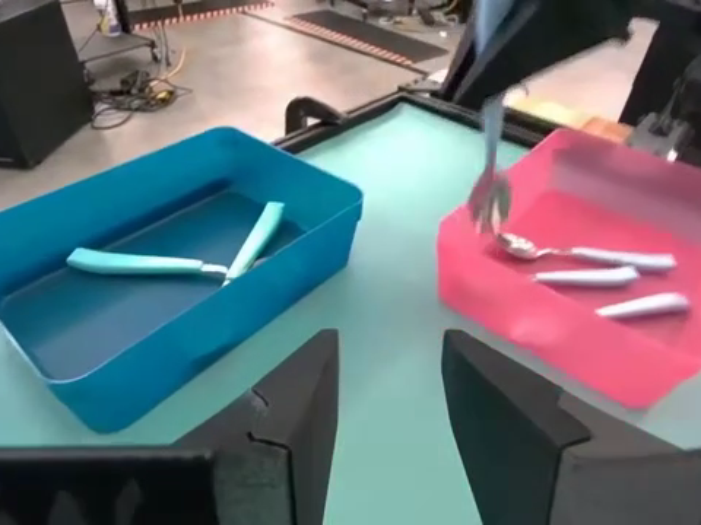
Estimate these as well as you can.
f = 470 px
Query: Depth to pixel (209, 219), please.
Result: Approximately 17.8 inches
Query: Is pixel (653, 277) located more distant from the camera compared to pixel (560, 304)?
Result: Yep
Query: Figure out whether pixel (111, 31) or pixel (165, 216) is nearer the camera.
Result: Pixel (165, 216)
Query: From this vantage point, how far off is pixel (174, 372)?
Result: Approximately 11.8 inches
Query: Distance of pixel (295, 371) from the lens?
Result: Approximately 3.2 inches
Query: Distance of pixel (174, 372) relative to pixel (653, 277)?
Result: Approximately 15.4 inches
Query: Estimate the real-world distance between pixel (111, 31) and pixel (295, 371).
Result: Approximately 149.2 inches
